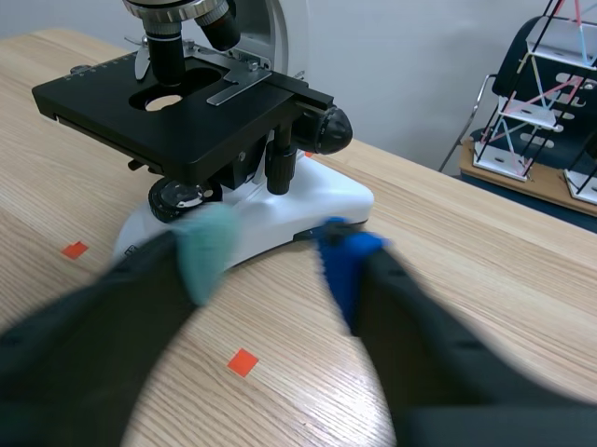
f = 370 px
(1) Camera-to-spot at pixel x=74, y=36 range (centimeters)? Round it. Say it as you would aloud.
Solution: seventy-seven centimetres
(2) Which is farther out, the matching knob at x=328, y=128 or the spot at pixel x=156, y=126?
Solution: the matching knob at x=328, y=128
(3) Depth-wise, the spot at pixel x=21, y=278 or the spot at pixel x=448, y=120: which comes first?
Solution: the spot at pixel x=21, y=278
